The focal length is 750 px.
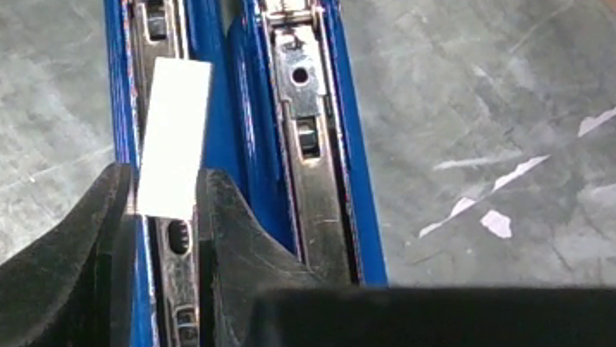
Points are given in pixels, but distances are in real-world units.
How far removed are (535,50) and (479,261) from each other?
2.43 inches

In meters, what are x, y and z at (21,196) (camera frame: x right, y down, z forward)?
(-0.083, 0.007, 0.210)

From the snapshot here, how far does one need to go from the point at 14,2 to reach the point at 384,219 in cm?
12.5

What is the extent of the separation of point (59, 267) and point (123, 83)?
0.115 meters

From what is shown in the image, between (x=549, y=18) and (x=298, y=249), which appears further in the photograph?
(x=549, y=18)

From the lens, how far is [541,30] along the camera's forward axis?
22.0cm

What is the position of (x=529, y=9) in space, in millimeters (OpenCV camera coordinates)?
(62, -47, 220)

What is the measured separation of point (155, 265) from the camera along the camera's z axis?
18.9cm

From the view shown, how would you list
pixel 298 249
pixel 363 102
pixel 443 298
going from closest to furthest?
pixel 443 298
pixel 298 249
pixel 363 102

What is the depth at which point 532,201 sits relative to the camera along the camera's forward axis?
22.1 cm

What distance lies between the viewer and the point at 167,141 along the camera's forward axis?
154 millimetres

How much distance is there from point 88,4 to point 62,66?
0.020 metres

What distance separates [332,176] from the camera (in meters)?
0.193

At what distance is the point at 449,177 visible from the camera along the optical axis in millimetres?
219

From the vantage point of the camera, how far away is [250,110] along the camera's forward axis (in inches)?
7.81

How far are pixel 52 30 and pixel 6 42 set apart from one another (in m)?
0.014

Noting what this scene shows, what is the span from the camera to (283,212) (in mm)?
194

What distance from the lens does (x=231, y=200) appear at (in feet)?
0.403

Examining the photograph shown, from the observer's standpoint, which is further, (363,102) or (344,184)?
(363,102)

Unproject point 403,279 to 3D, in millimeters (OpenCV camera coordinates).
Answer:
(26, 29, 219)

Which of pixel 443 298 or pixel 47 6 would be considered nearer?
pixel 443 298

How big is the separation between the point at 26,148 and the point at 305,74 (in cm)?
8.5

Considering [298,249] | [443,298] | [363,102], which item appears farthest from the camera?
[363,102]
